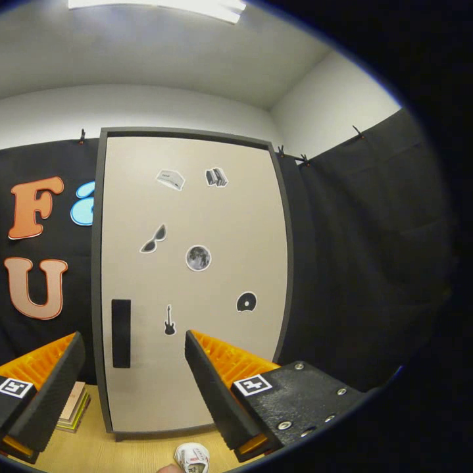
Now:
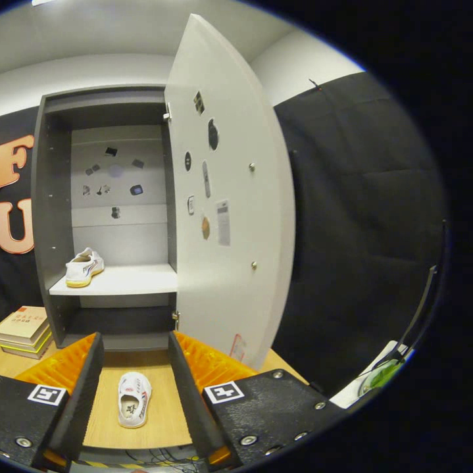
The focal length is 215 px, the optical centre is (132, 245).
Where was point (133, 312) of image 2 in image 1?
hidden
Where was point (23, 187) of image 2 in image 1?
[47, 243]
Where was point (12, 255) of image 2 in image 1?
[29, 319]
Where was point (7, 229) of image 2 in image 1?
[25, 290]
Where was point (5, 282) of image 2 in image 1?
[19, 344]
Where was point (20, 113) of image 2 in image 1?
[46, 146]
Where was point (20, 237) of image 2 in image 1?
[42, 301]
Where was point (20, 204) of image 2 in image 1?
[43, 264]
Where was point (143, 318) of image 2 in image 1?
hidden
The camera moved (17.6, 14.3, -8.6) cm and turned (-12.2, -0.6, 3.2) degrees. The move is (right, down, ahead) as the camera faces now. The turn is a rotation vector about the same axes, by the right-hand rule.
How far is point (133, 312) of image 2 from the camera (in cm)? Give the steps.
Match in image 1: hidden, so can't triangulate
Depth by eye ≈ 68.1 cm
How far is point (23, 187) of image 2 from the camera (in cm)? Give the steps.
Match in image 1: (47, 243)
Lens distortion: too large to triangulate
Depth by eye ≈ 88.6 cm
